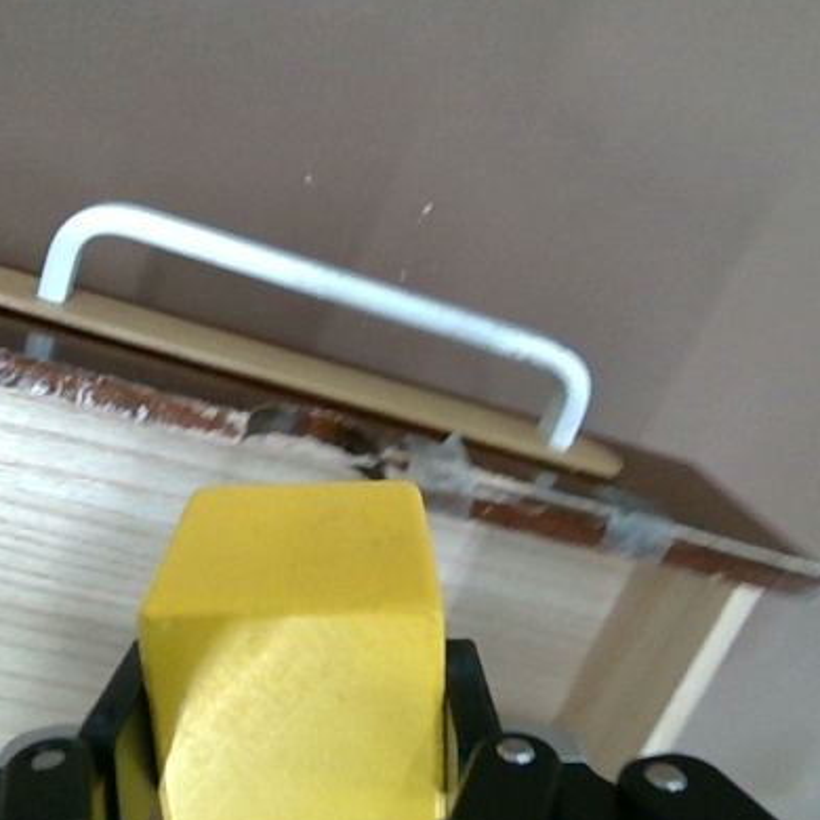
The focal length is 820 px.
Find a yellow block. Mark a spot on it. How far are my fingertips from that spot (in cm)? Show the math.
Where the fingertips would meet: at (302, 678), depth ~ 16.4 cm
Yellow block: at (293, 615), depth ~ 12.2 cm
Forward = object depth - fingertip depth = 12.2 - 16.4 = -4.2 cm
Right of the fingertips ~ 0.1 cm
Down from the fingertips ~ -2.5 cm
Straight-line distance = sqrt(forward**2 + right**2 + down**2) = sqrt((-4.2)**2 + 0.1**2 + (-2.5)**2) = 4.9 cm
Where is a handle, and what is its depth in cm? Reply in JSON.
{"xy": [133, 221], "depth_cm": 21.8}
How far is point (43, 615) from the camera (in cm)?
29.3
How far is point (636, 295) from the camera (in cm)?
40.0
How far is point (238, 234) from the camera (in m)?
0.366
